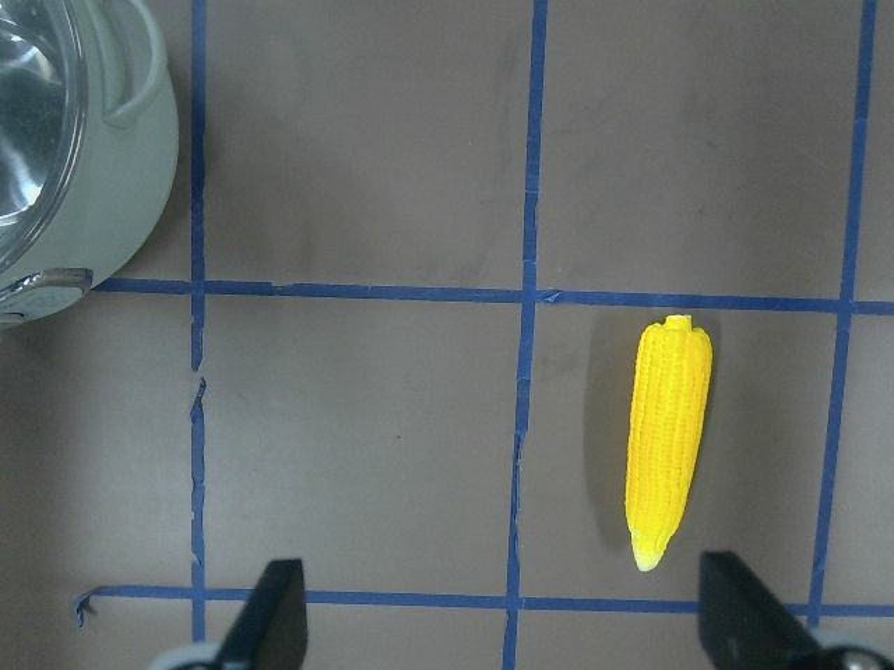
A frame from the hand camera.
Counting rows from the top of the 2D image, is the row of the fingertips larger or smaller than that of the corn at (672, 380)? The row number is larger for the fingertips.
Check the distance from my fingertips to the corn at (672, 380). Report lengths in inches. I'd put it at 12.5 inches.
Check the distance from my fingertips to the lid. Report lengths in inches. I'd put it at 17.6 inches.
